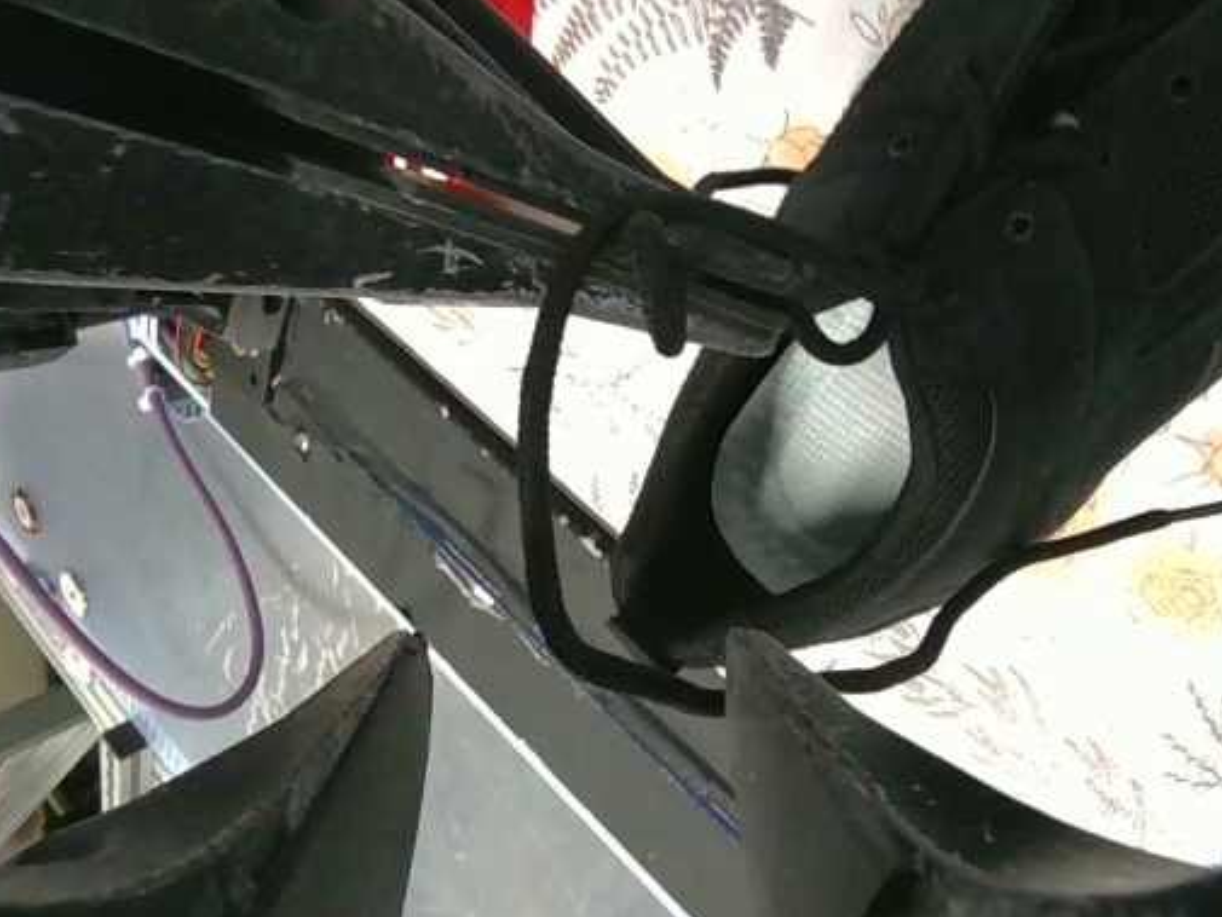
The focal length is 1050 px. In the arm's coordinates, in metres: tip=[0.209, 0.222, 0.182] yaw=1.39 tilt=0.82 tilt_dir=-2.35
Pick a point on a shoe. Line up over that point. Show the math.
Shoe: at (1186, 114)
Spot straight below the gripper: (1039, 357)
Offset right in the picture ≈ 0.041 m
Offset up in the picture ≈ 0.066 m
Picture right, in the arm's axes = (cos(yaw), sin(yaw)) = (cos(1.39), sin(1.39)) = (0.180, 0.984)
Picture up, in the arm's axes = (-sin(yaw), cos(yaw)) = (-0.984, 0.180)
Move = offset right * picture right + offset up * picture up = 0.041 * (0.180, 0.984) + 0.066 * (-0.984, 0.180) = (-0.058, 0.052) m
New position = tip + move = (0.209, 0.222) + (-0.058, 0.052) = (0.151, 0.274) m
Length of the move = sqrt((-0.058)^2 + 0.052^2) = 0.078 m
Lined up to begin with (within 0.02 m)? 0.078 >= 0.02, so no
